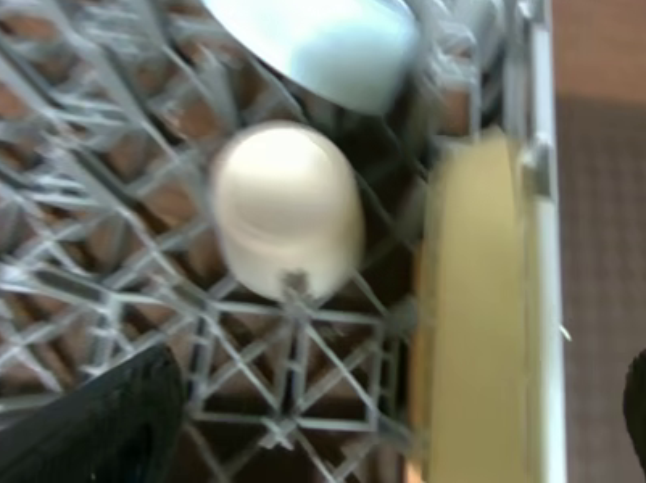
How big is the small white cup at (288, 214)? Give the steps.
Physical size ≈ 7.5 cm
Endpoints: (268, 122), (306, 293)
Size in the image = √((306 - 268)² + (293 - 122)²) = 175 px
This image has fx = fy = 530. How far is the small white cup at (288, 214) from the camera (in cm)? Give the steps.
Distance = focal length · physical size / size in the image = 530 · 7.5 / 175 = 22.7 cm
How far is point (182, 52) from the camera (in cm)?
32.7
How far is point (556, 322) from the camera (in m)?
0.221
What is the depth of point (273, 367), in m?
0.277
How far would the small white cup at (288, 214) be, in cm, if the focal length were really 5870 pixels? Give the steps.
Distance = focal length · physical size / size in the image = 5870 · 7.5 / 175 = 251.6 cm
